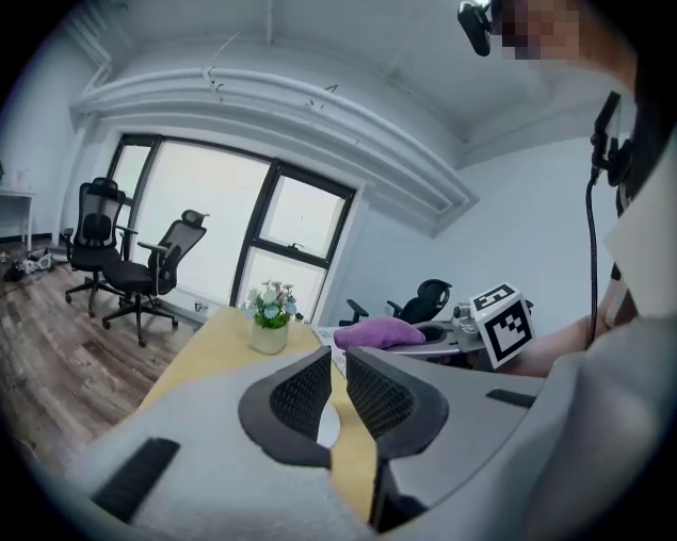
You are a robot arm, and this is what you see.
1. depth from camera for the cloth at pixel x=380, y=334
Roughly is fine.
around 20 centimeters
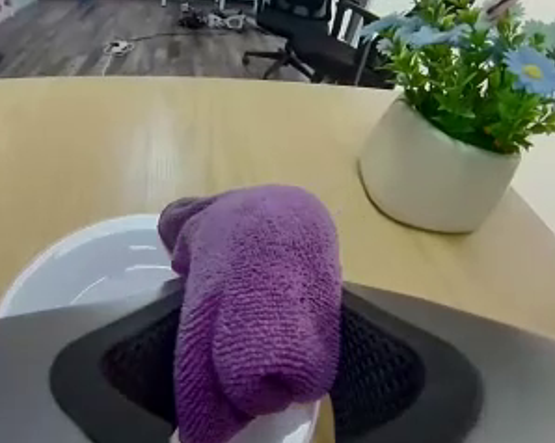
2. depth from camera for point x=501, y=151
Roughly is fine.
around 17 centimeters
